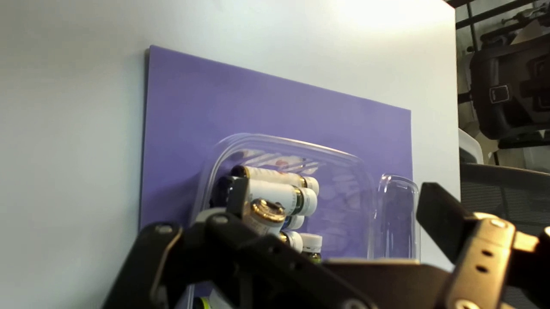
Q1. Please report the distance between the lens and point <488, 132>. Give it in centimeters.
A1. ~147.7 centimeters.

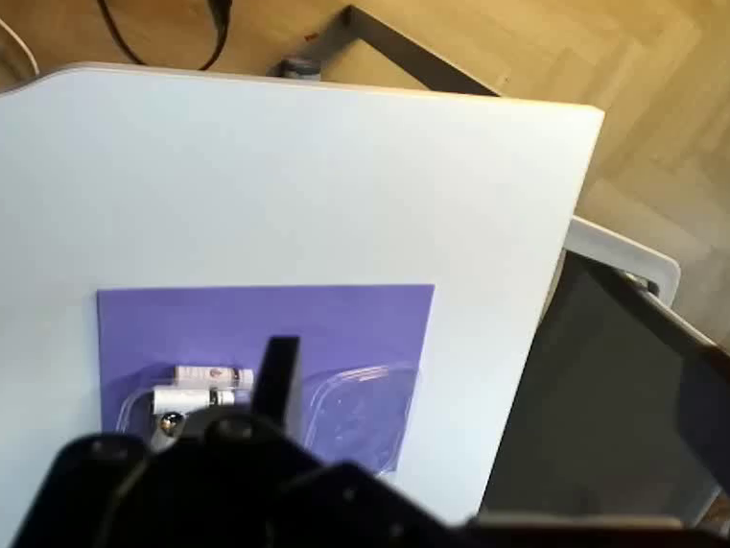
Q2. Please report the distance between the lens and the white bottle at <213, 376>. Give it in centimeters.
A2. ~67.2 centimeters.

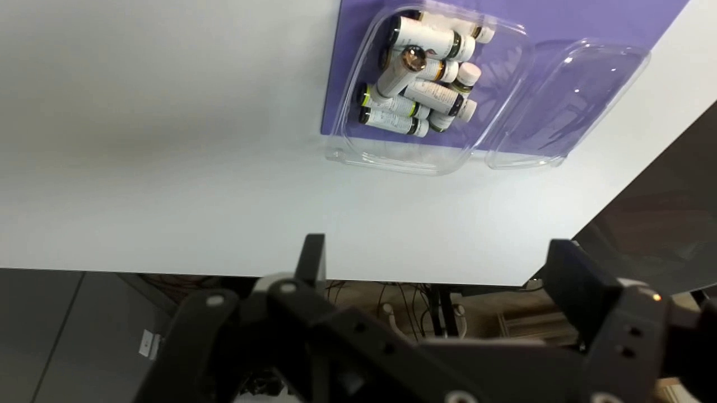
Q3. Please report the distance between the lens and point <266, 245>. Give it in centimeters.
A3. ~67.1 centimeters.

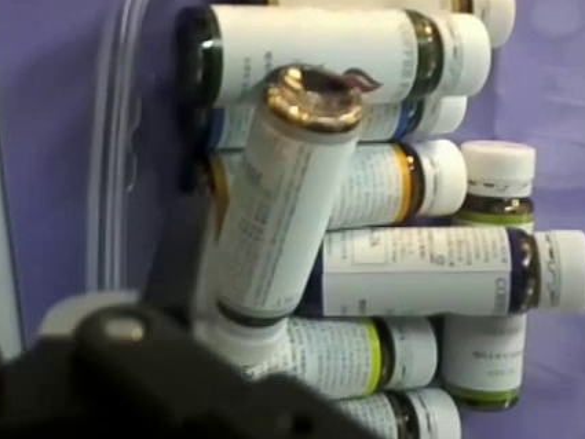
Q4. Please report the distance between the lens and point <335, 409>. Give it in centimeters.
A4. ~9.7 centimeters.

